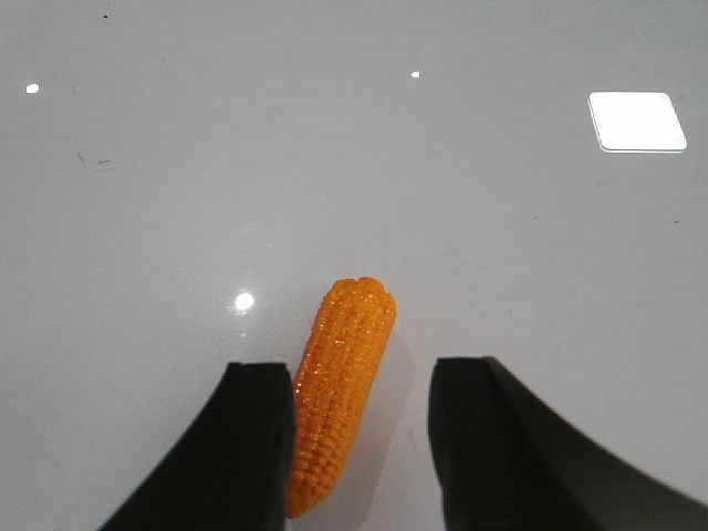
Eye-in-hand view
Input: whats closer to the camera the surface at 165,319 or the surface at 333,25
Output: The surface at 165,319
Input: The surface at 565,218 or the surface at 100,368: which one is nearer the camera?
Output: The surface at 100,368
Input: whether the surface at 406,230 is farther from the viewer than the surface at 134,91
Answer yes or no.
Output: No
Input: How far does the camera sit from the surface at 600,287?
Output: 15 inches
